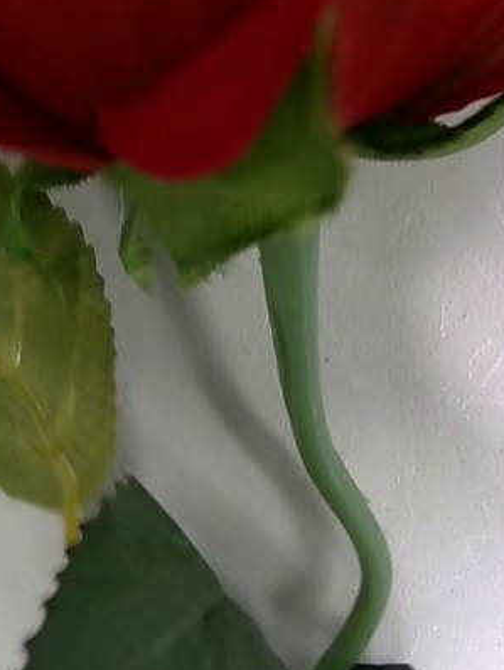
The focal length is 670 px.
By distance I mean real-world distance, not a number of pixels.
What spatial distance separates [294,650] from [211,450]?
3.5 centimetres

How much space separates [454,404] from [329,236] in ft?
0.097

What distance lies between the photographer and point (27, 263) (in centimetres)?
8.2

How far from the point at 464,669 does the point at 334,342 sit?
5.4 centimetres

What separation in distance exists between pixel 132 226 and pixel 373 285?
0.111 feet

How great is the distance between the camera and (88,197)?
0.091 meters

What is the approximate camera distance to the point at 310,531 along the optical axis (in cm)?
9.7

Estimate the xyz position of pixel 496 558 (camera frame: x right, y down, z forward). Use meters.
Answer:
(0.036, 0.033, 0.097)

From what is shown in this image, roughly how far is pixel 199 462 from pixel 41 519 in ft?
0.085

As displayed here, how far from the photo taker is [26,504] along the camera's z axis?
0.097 m

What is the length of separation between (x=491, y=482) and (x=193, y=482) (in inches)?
1.70

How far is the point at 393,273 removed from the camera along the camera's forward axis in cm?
9.2

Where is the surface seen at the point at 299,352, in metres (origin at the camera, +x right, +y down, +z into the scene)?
(0.006, 0.002, 0.090)

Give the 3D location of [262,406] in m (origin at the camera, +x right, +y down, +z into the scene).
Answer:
(0.001, 0.010, 0.093)

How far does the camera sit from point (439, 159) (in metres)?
0.089

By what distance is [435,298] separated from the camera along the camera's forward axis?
0.092 m

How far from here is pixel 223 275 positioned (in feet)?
0.302

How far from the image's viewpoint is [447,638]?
0.099m
